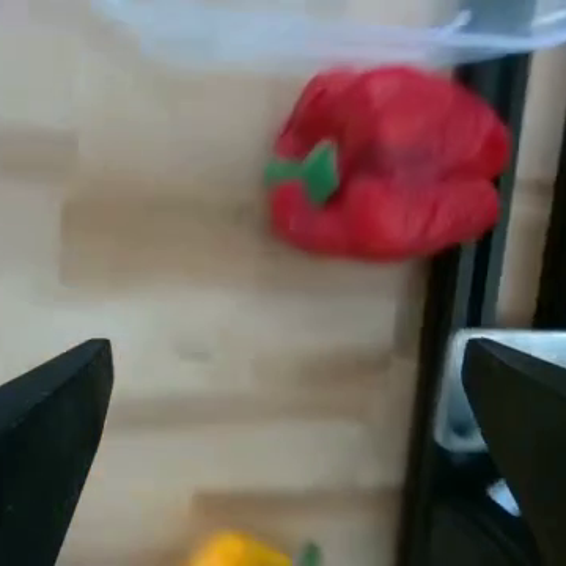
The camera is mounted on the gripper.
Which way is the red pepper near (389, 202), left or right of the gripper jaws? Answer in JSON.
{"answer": "right"}

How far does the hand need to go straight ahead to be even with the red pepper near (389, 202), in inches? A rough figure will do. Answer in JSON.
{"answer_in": 3}

